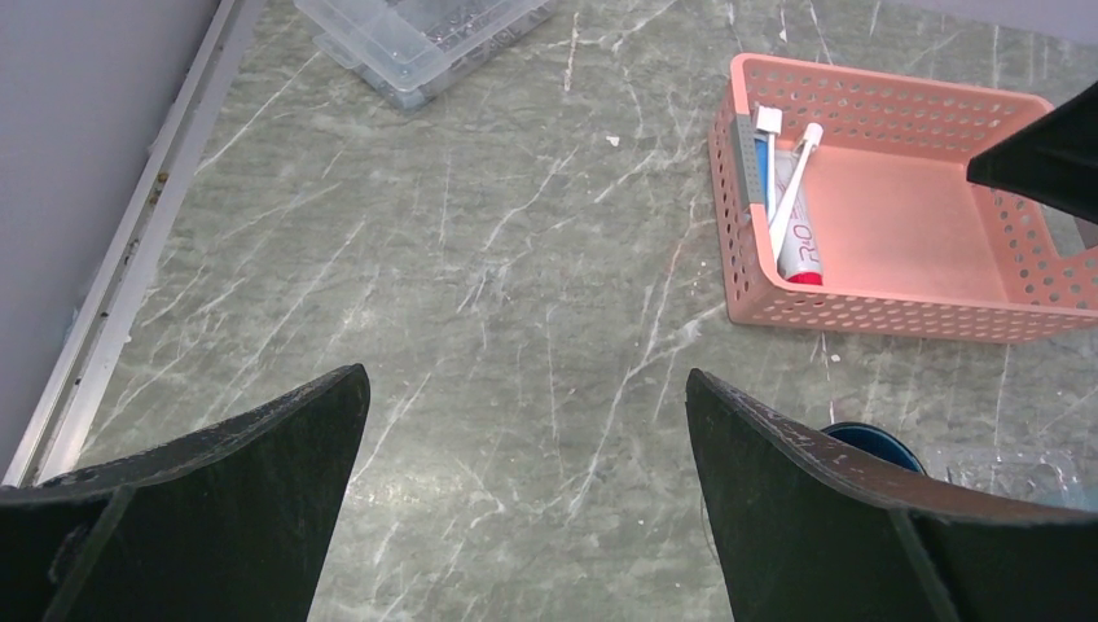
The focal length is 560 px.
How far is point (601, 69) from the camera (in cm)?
52.5
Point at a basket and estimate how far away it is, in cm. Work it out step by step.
Position in the image: (947, 268)
Edges: (713, 186), (1041, 211)
Apparent size = sqrt((1041 - 713)^2 + (211 - 186)^2) = 329 px
Actual size: about 28.5 cm
Distance from the camera = focal length * actual size / apparent size = 560 * 28.5 / 329 = 48.5 cm
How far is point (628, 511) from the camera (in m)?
0.374
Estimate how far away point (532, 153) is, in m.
0.475
